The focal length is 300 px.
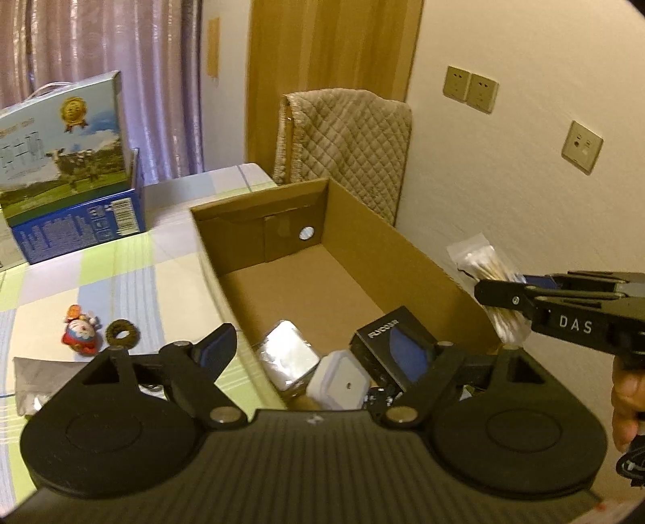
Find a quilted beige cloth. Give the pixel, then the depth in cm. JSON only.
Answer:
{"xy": [350, 141], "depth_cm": 76.0}

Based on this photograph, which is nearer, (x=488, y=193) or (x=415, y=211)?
(x=488, y=193)

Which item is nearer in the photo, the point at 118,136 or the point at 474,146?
the point at 118,136

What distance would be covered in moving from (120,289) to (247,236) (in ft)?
0.723

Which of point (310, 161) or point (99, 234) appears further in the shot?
point (310, 161)

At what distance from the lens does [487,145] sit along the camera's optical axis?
0.631 meters

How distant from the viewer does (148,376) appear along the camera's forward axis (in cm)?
8.2

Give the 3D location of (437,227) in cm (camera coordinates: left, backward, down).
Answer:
(-37.5, -86.2, -8.8)

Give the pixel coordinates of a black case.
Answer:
(387, 342)

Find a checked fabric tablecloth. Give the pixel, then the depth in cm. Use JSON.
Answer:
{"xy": [100, 282], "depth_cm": 39.5}

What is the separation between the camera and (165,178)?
137.3 cm

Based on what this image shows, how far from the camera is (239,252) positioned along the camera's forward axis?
430 millimetres

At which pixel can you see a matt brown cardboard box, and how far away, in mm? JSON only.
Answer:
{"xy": [407, 257], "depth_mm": 343}

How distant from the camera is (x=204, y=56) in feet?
3.250

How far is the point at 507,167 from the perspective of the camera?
59.9 cm

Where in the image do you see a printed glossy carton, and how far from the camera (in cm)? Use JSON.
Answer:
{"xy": [68, 141], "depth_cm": 32.4}

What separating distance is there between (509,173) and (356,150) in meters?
0.413

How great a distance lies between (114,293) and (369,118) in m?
0.722

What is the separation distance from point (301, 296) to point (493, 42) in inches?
28.85

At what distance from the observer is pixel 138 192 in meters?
0.473

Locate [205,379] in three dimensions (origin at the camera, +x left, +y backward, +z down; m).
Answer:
(0.030, -0.074, 0.034)

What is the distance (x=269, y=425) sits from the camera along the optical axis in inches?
2.25
